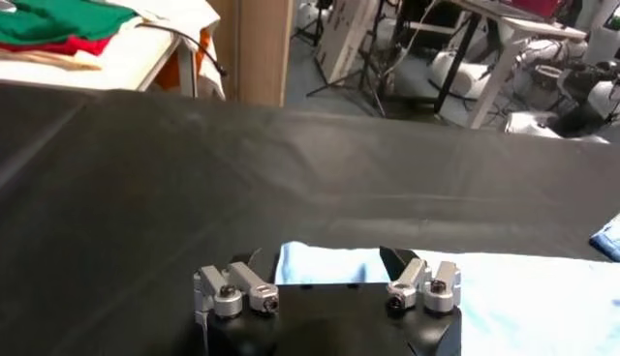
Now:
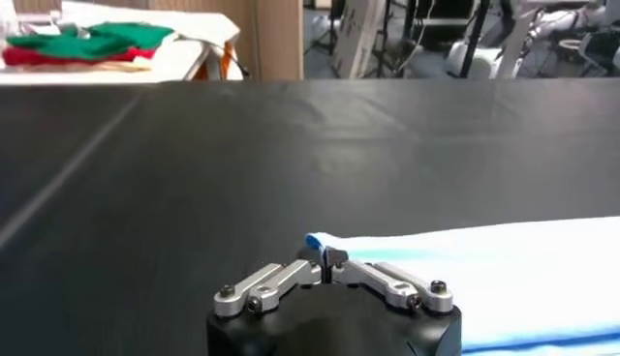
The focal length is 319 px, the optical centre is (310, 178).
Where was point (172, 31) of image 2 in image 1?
[135, 14]
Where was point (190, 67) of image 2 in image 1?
[153, 65]
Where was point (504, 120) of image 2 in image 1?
[522, 197]
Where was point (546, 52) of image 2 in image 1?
[522, 74]
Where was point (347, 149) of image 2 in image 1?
[342, 232]
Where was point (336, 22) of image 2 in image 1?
[324, 12]
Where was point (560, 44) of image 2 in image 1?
[536, 68]
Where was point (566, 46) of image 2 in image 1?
[542, 72]
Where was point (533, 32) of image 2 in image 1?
[518, 57]
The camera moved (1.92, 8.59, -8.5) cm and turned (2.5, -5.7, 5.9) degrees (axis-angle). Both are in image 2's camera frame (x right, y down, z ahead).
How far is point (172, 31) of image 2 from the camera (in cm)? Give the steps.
Same point in image 1: (135, 14)
Lens distortion: small
Corrected for the turn = (135, 14) rotated by (-2.5, 5.7, -5.9) degrees = (163, 55)
Parallax in y = 55 - 31 = 24 px
Pixels from centre = 55 - 178 = -123 px
Depth = (focal length * move down - pixels from centre * move ahead) / parallax = (319 * 8.59 - (-123) * (-8.5)) / 24 = (2740.21 - 1045.5) / 24 = 1694.71 / 24 = 70.6 cm
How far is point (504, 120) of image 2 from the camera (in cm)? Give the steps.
Same point in image 1: (522, 197)
Lens distortion: small
Corrected for the turn = (522, 197) rotated by (-2.5, 5.7, -5.9) degrees = (573, 188)
Parallax in x = 573 - 504 = 69 px
Pixels from centre = 573 - 310 = 263 px
Depth = (focal length * move right - pixels from centre * move ahead) / parallax = (319 * 1.92 - 263 * (-8.5)) / 69 = (612.48 - (-2235.5)) / 69 = 2847.98 / 69 = 41.3 cm
